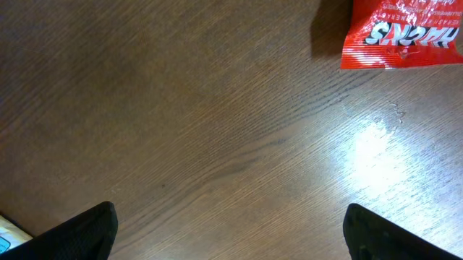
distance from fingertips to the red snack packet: 21.4cm
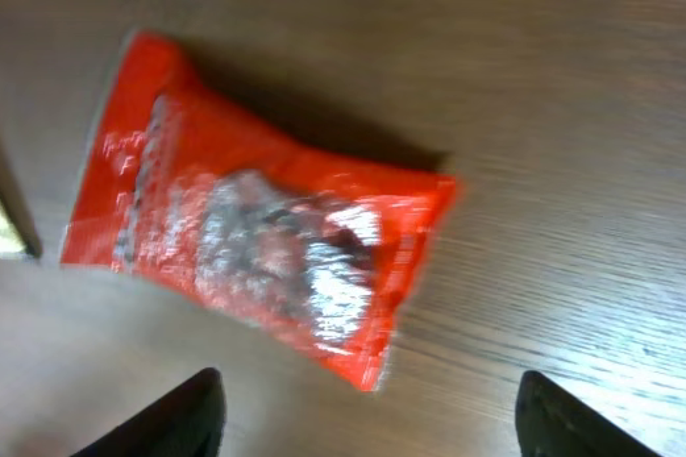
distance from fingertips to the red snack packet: 9.0cm
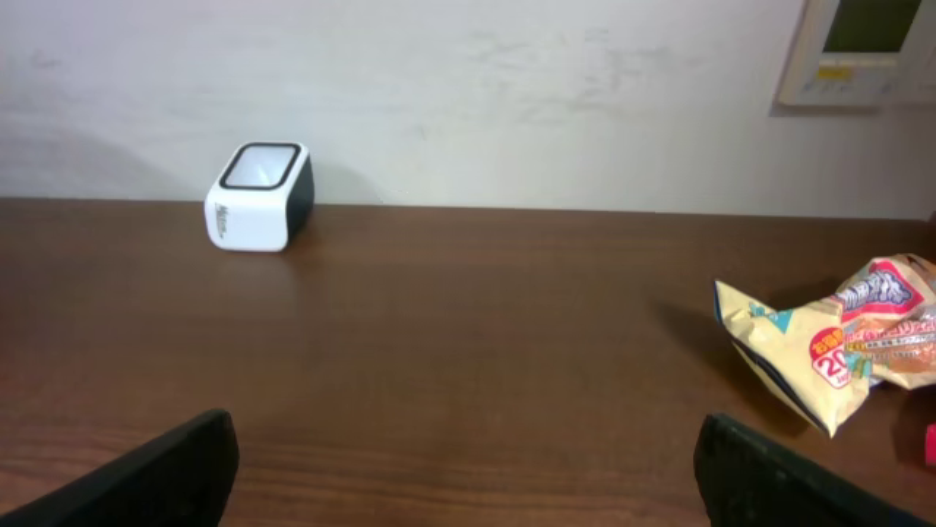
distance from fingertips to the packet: 34.4cm
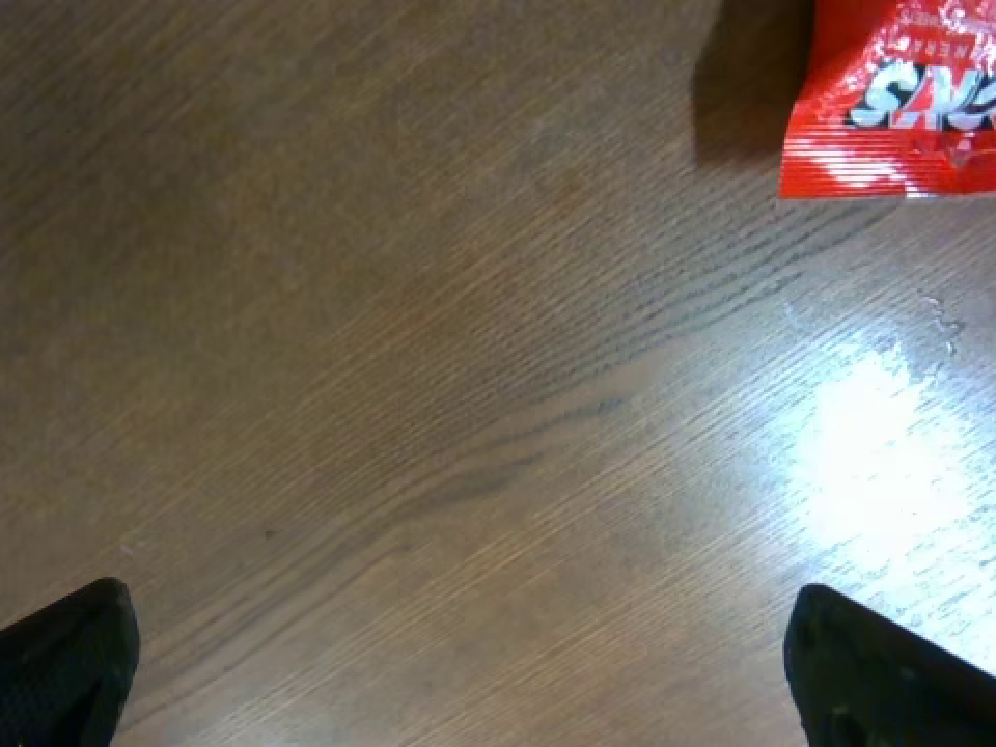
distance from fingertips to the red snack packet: 21.4cm
